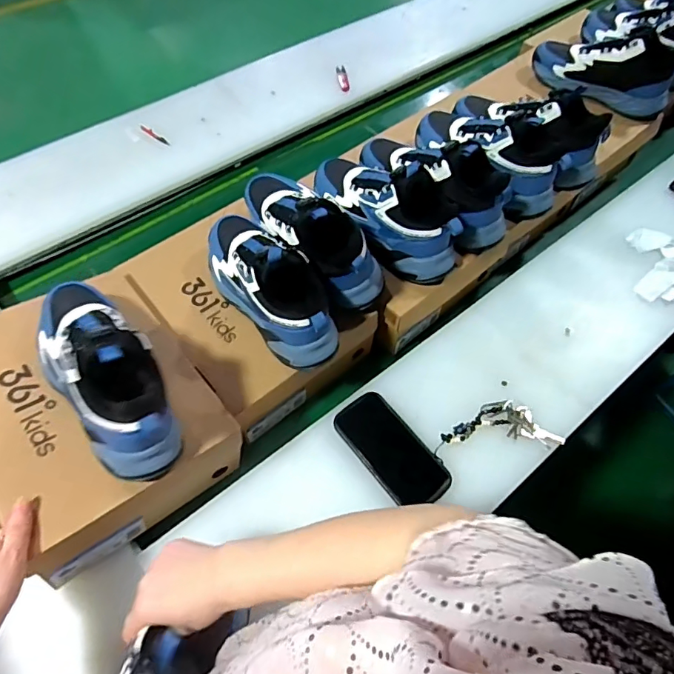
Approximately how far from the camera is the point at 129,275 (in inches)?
28.20

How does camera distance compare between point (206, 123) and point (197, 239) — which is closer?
point (197, 239)

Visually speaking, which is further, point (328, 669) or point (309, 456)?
point (309, 456)

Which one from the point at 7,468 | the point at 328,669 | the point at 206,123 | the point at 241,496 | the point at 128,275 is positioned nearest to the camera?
the point at 328,669

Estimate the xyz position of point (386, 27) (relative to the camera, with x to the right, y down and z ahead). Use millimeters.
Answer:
(129, -801, 1278)

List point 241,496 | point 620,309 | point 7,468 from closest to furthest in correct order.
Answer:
point 7,468 < point 241,496 < point 620,309

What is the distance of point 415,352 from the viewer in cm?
74.6

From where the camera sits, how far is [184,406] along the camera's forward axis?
0.583 meters

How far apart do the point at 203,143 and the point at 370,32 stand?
58.2cm

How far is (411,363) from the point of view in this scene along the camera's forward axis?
735mm

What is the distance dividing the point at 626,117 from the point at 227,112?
0.795m

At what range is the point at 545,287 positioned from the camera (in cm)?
82.8

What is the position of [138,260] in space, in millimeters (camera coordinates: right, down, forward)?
(-299, -115, 743)

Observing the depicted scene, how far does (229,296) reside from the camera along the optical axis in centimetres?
68.6

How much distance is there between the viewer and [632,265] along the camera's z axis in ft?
2.810

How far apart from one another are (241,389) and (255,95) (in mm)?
743

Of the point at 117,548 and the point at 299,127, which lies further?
the point at 299,127

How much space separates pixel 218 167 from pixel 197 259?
1.146ft

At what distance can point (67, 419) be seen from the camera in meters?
0.563

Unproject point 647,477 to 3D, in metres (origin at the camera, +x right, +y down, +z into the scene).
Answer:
(0.931, 0.421, 1.479)

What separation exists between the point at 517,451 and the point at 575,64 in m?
0.764

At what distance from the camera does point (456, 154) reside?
0.678 m

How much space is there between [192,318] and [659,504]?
1500 millimetres
